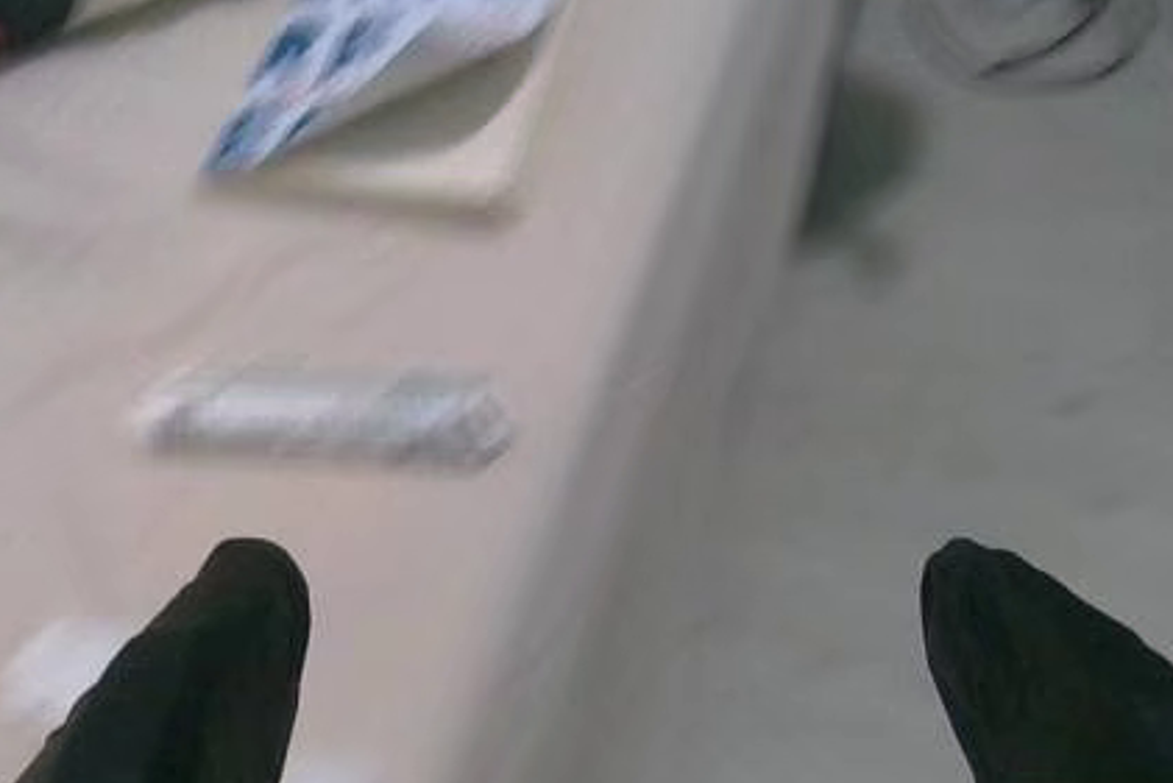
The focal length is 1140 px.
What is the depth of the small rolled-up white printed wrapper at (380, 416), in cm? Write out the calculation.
Real size ≈ 16.5 cm
Endpoints: (141, 403), (511, 424)
Size in pixels = √((511 - 141)² + (424 - 403)²) = 371 px
Depth = focal length × real size / size in pixels = 1140 × 16.5 / 371 = 50.7 cm
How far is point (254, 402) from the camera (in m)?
0.50
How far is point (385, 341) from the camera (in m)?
0.51
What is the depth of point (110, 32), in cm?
63.9
